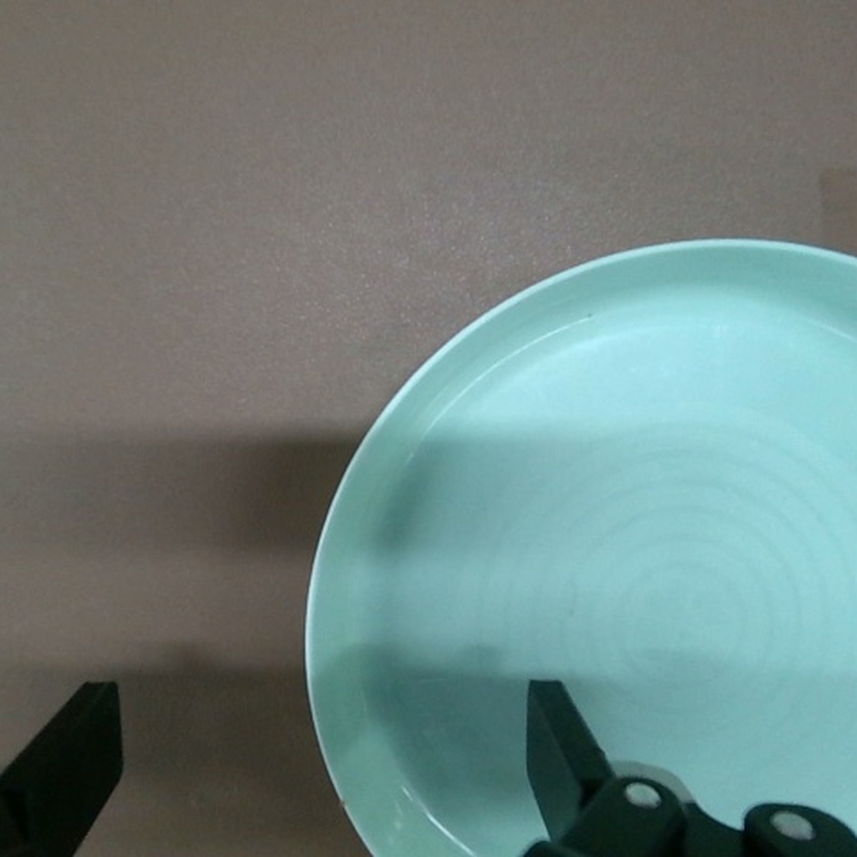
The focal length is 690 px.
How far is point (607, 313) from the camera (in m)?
0.17
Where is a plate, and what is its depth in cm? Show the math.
Location: (650, 490)
Endpoints: (620, 254), (620, 759)
Apparent size = 759 - 254 = 505 px
True size ≈ 12.5 cm
Depth = focal length · true size / apparent size = 690 · 12.5 / 505 = 17.1 cm
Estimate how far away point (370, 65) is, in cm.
16.7
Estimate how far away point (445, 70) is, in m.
0.17
